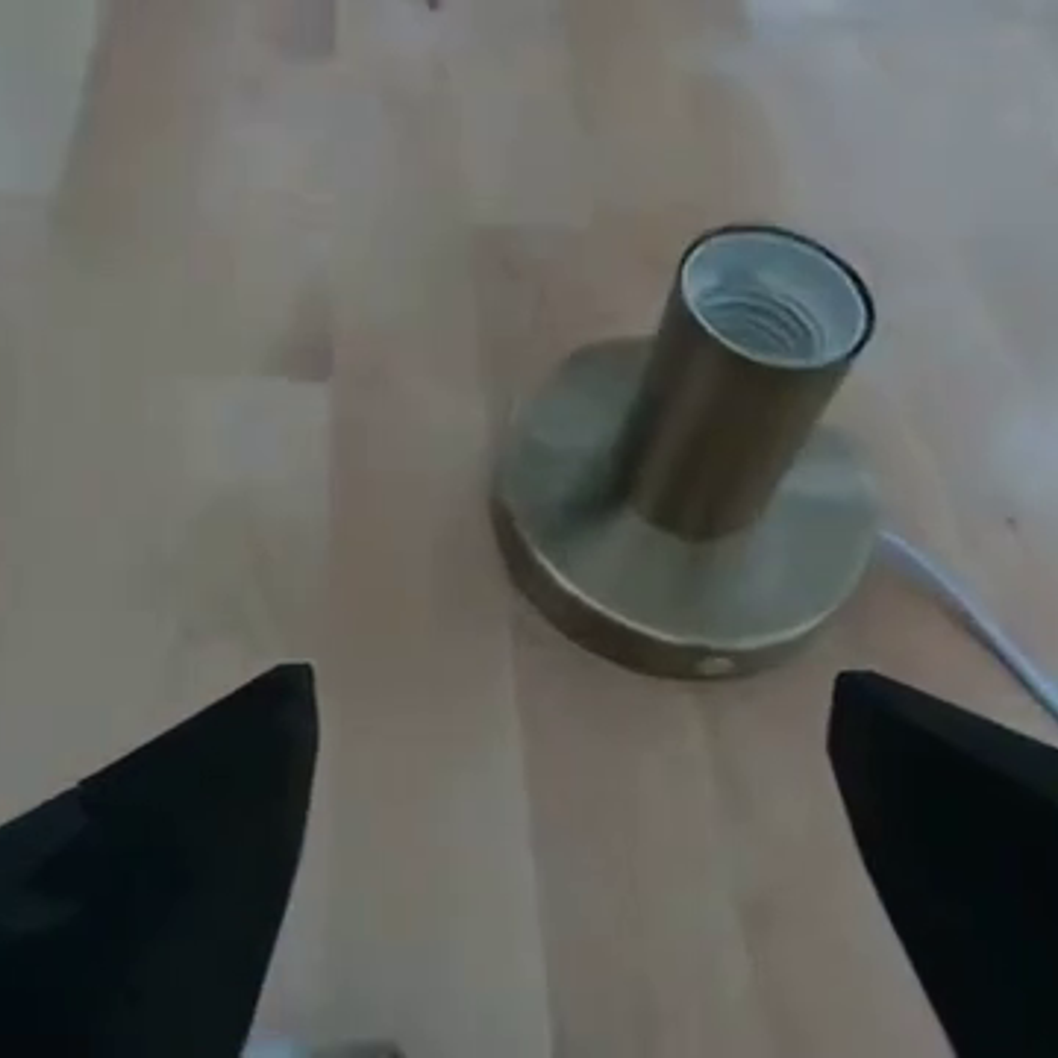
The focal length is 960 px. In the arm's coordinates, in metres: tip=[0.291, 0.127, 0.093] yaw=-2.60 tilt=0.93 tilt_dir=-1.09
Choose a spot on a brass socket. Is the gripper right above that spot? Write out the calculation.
Brass socket: pixel (715, 442)
Spot straight below the gripper: (494, 896)
Error right in the picture ~ 0.043 m
Error up in the picture ~ 0.085 m
Picture right, in the arm's axes = (cos(yaw), sin(yaw)) = (cos(-2.60), sin(-2.60)) = (-0.857, -0.516)
Picture up, in the arm's axes = (-sin(yaw), cos(yaw)) = (0.516, -0.857)
Move = error right * picture right + error up * picture up = 0.043 * (-0.857, -0.516) + 0.085 * (0.516, -0.857) = (0.007, -0.095) m
New position = tip + move = (0.291, 0.127) + (0.007, -0.095) = (0.298, 0.032) m
Distance to move = sqrt(0.007**2 + (-0.095)**2) = 0.095 m
Lined up (within 0.02 m)? 0.095 >= 0.02, so no
